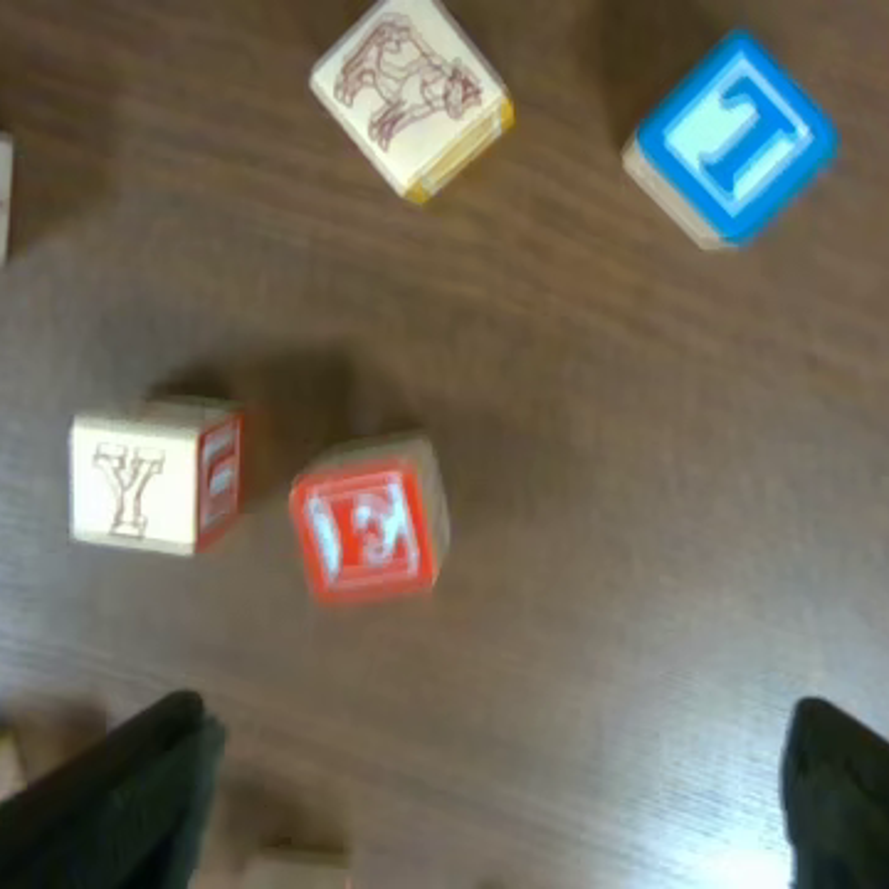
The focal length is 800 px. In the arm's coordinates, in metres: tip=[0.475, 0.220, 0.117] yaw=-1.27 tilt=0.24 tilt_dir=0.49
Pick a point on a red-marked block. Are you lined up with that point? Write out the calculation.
Red-marked block: pixel (371, 522)
Where the gripper would land: (518, 488)
Offset right in the picture ≈ -0.033 m
Offset up in the picture ≈ 0.000 m
Picture right, in the arm's axes = (cos(yaw), sin(yaw)) = (cos(-1.27), sin(-1.27)) = (0.296, -0.955)
Picture up, in the arm's axes = (-sin(yaw), cos(yaw)) = (0.955, 0.296)
Move = offset right · picture right + offset up · picture up = -0.033 · (0.296, -0.955) + 0.000 · (0.955, 0.296) = (-0.010, 0.032) m
Target = tip + move = (0.475, 0.220) + (-0.010, 0.032) = (0.465, 0.252) m
Distance to move = √((-0.010)² + 0.032²) = 0.034 m
Lined up (within 0.02 m)? 0.034 ≥ 0.02, so no
